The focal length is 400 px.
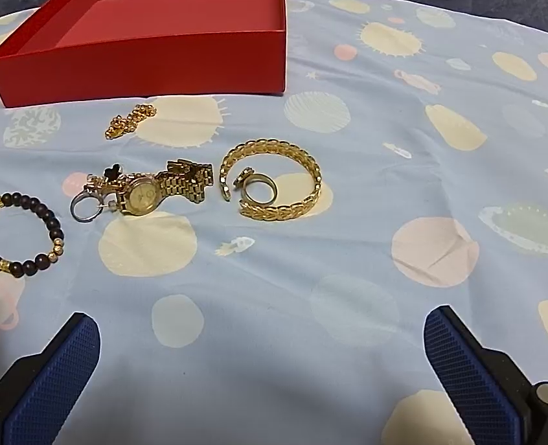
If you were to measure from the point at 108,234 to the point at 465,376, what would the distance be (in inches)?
7.06

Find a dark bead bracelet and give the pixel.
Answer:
(20,233)

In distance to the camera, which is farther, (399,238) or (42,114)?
(42,114)

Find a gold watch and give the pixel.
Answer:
(161, 190)

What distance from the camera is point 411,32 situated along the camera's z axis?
36.2 centimetres

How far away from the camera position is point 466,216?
0.698 ft

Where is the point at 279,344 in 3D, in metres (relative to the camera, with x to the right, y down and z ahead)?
(0.003, 0.052, 0.166)

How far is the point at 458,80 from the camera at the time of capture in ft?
1.002

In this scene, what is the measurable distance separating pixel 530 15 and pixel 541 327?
3.117 ft

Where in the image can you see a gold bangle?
(271, 180)

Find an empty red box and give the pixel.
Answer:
(142, 70)

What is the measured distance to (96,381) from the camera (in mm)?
150

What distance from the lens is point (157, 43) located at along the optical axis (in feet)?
0.783

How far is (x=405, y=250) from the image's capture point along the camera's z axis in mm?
198

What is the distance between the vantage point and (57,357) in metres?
0.083

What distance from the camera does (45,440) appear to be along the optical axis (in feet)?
0.231

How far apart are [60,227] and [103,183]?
0.125 ft

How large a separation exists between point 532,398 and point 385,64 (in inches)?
11.90

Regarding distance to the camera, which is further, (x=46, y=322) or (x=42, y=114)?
(x=42, y=114)

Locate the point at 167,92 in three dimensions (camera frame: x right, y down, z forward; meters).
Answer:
(-0.077, -0.094, 0.271)
